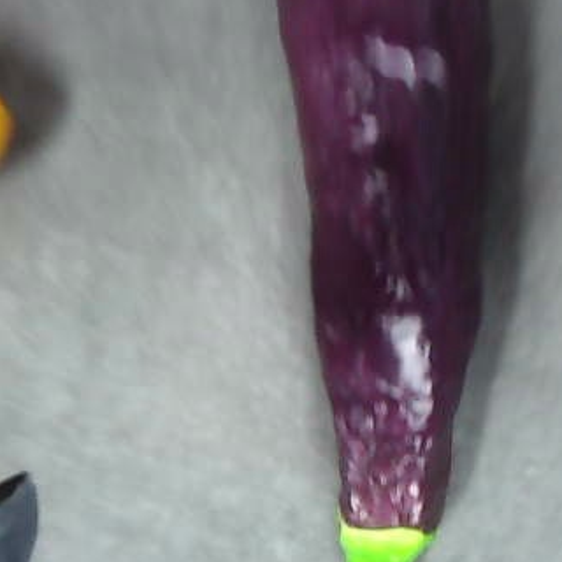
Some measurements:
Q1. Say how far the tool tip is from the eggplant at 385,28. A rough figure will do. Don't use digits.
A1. Eighty-eight millimetres

